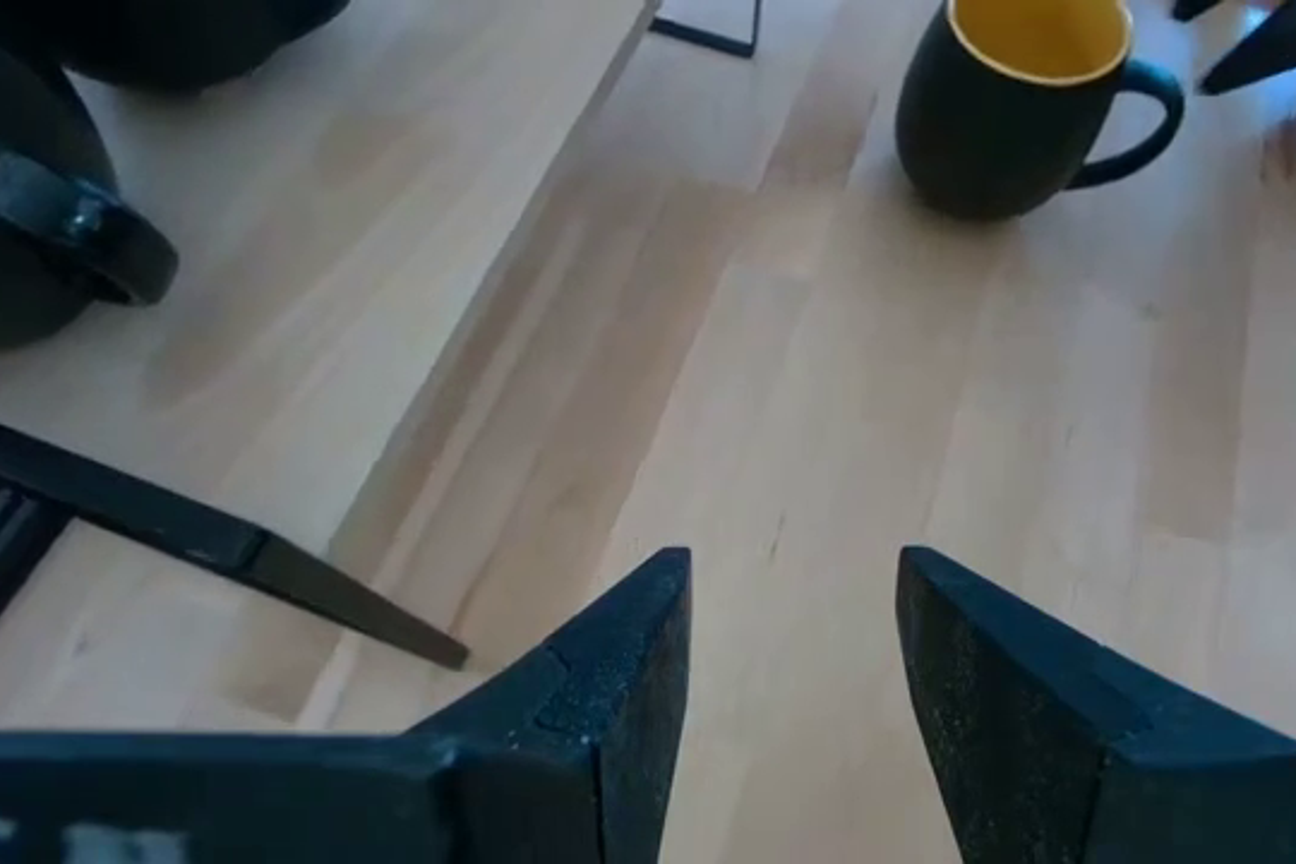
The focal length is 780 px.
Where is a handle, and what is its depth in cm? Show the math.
Pixel: (97, 238)
Edges: (38, 249), (83, 183)
Apparent size = sqrt((83 - 38)**2 + (249 - 183)**2) = 80 px
Physical size ~ 1.9 cm
Distance from the camera = focal length * physical size / apparent size = 780 * 1.9 / 80 = 18.5 cm
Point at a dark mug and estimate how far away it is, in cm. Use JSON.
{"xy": [966, 135], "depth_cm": 37.7}
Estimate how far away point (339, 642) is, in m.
0.339
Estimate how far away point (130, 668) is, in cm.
33.0
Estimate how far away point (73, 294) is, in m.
0.219
